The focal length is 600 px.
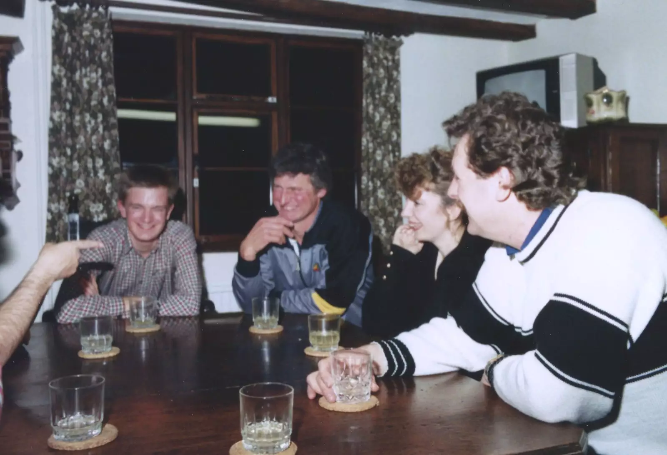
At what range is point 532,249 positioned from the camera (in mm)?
1277

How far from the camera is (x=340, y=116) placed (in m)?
4.81

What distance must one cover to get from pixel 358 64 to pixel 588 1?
5.61 feet

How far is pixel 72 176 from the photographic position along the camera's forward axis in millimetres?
3855

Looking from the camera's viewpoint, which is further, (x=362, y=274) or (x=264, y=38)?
(x=264, y=38)

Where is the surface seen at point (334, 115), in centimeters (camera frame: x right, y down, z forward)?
(0, -90, 479)

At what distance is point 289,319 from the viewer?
2.14 metres

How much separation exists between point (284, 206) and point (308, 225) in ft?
0.48

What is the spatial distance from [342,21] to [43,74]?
2060 mm

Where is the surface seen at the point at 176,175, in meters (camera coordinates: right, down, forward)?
(-1.11, -0.36, 4.23)

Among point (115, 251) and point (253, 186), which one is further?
point (253, 186)

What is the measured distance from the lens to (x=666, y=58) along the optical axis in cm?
381

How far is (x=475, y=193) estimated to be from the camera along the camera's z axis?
4.48 ft

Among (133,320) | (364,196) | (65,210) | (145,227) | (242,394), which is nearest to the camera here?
(242,394)

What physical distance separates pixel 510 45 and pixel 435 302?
3.66m

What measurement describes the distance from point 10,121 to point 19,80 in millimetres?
347

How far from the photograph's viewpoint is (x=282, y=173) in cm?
278

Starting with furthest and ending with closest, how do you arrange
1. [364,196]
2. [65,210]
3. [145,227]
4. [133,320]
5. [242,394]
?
[364,196] → [65,210] → [145,227] → [133,320] → [242,394]

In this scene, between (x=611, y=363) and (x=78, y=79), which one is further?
(x=78, y=79)

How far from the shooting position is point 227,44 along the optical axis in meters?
4.46

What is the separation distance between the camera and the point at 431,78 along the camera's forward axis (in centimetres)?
494

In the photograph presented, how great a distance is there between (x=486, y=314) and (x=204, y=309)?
177cm

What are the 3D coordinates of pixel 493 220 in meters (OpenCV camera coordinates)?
(0.36, -0.02, 1.36)
